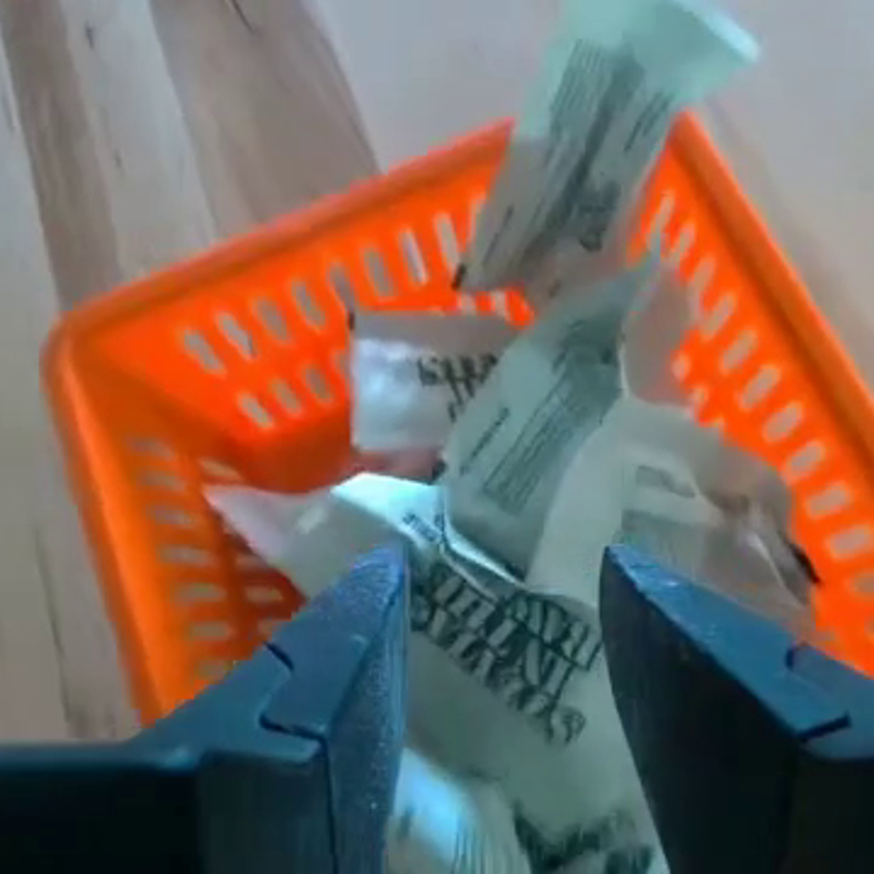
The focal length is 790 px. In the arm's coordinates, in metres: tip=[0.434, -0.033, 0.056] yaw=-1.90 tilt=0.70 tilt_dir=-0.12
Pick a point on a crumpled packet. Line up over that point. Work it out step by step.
Crumpled packet: pixel (498, 644)
Where the gripper would land: (522, 584)
Gap right in the image ≈ -0.005 m
Gap up in the image ≈ -0.008 m
Image right, in the arm's axes = (cos(yaw), sin(yaw)) = (cos(-1.90), sin(-1.90)) = (-0.323, -0.946)
Image up, in the arm's axes = (-sin(yaw), cos(yaw)) = (0.946, -0.323)
Move = gap right × image right + gap up × image up = -0.005 × (-0.323, -0.946) + (-0.008) × (0.946, -0.323) = (-0.006, 0.007) m
New position = tip + move = (0.434, -0.033) + (-0.006, 0.007) = (0.428, -0.026) m
Length of the move = √((-0.006)² + 0.007²) = 0.009 m
Lined up before moving (within 0.02 m)? 0.009 < 0.02, so yes
